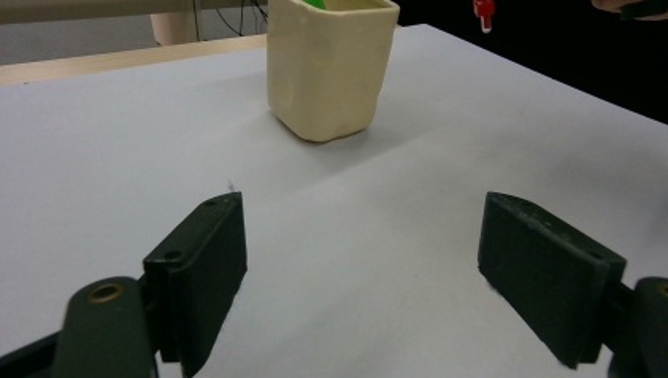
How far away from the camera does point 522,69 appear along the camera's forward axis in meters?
0.538

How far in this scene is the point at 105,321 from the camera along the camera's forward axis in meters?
0.055

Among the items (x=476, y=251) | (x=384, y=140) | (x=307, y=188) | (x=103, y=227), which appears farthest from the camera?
(x=384, y=140)

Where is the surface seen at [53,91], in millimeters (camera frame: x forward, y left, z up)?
(316, 259, 90)

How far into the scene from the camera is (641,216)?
0.294 metres

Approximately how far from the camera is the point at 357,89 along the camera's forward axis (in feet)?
0.924

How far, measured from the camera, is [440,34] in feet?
2.051

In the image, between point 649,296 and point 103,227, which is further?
point 103,227

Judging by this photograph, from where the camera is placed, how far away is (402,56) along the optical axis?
50.7cm

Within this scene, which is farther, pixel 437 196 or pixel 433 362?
pixel 437 196

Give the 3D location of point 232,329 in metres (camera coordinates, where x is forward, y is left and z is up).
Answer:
(0.177, 0.052, -0.072)

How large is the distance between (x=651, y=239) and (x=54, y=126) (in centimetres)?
49.1

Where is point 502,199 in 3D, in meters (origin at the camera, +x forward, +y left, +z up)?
(0.091, -0.045, -0.003)

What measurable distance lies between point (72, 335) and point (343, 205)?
210 millimetres

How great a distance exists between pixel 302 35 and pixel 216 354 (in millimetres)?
208

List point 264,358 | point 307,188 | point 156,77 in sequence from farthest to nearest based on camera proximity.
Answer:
1. point 156,77
2. point 307,188
3. point 264,358

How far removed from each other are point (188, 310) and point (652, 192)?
1.369 feet

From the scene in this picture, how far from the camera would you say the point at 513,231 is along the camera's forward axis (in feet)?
0.279

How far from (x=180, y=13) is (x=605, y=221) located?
5.710 ft

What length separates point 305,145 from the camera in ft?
1.005

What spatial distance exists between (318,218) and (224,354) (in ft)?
0.348

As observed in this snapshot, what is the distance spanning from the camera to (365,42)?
253 millimetres

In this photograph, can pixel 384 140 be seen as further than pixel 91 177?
Yes
